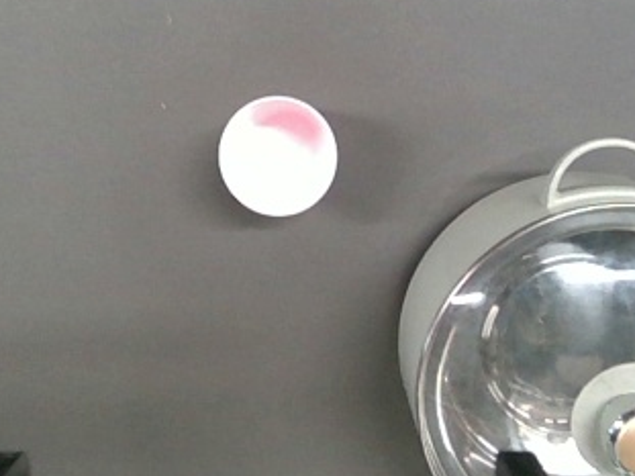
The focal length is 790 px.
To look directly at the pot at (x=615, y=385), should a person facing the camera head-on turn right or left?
left
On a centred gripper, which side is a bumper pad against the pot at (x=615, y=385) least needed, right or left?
left
